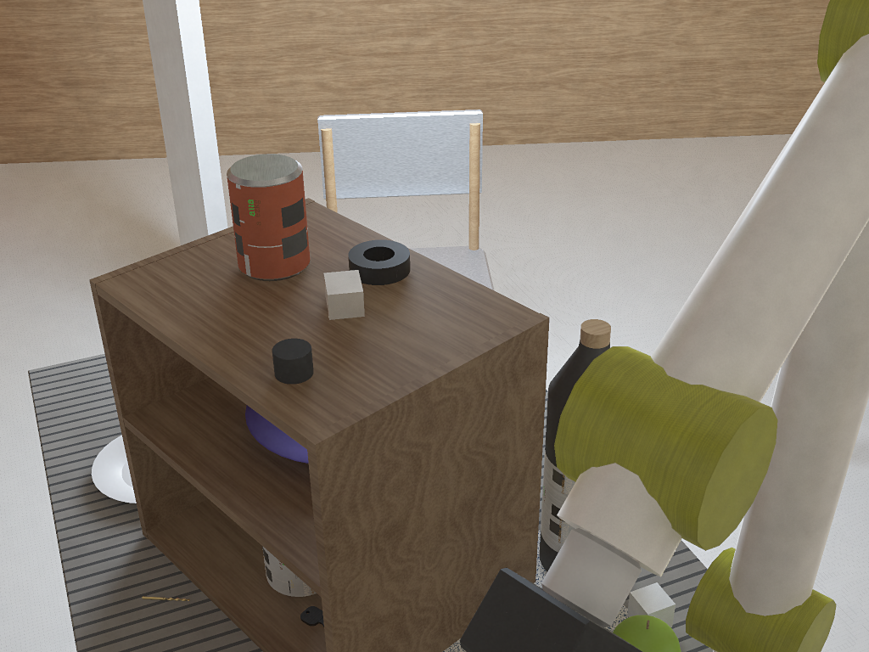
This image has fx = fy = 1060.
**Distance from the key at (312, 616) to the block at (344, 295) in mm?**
about 366 millimetres

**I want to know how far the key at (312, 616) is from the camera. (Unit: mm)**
about 1127 millimetres

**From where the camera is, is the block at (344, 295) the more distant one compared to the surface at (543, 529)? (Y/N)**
N

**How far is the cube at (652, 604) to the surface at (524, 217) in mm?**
about 3083 millimetres

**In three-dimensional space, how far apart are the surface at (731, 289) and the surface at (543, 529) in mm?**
about 600 millimetres

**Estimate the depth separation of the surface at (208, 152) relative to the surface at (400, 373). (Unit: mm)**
about 2076 millimetres

